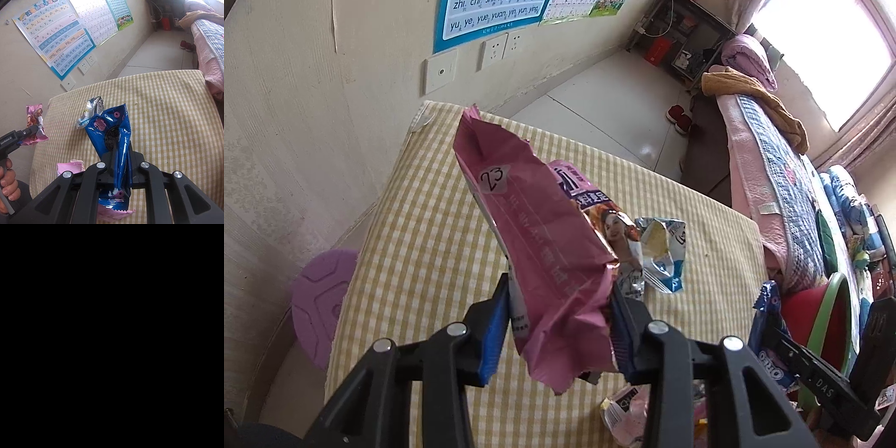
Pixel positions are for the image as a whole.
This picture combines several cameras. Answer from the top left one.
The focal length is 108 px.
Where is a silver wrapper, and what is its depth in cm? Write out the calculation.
Position in the image: (91, 110)
Edges: (75, 122), (102, 99)
Size in pixels = sqrt((102 - 75)**2 + (122 - 99)**2) = 35 px
Actual size ~ 8.1 cm
Distance = focal length * actual size / size in pixels = 108 * 8.1 / 35 = 25.0 cm
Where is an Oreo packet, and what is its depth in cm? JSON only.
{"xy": [112, 133], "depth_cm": 12.5}
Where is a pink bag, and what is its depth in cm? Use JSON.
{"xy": [33, 117], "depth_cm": 19.0}
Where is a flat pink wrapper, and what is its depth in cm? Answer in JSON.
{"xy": [69, 168], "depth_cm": 13.0}
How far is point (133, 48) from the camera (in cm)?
114.2
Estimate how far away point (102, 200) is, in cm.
6.7
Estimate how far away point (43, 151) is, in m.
0.27
